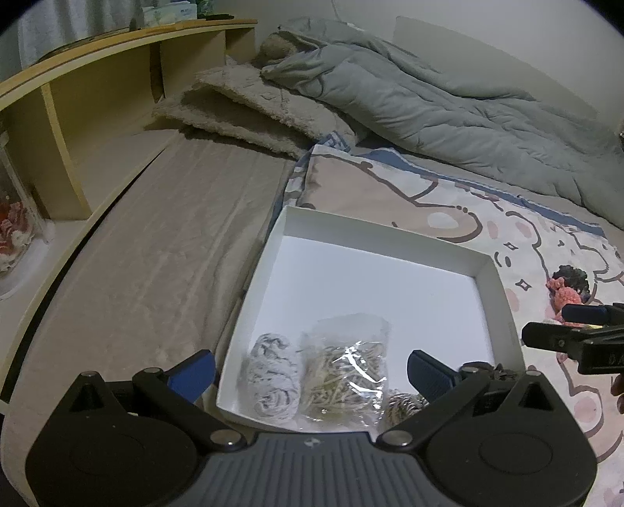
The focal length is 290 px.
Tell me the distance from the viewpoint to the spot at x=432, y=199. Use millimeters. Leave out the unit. 525
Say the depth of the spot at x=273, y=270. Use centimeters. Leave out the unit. 36.2
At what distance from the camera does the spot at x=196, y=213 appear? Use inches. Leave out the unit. 17.6
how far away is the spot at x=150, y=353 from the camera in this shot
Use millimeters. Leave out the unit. 289
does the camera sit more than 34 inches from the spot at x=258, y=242 no
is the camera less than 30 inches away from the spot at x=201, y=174 yes
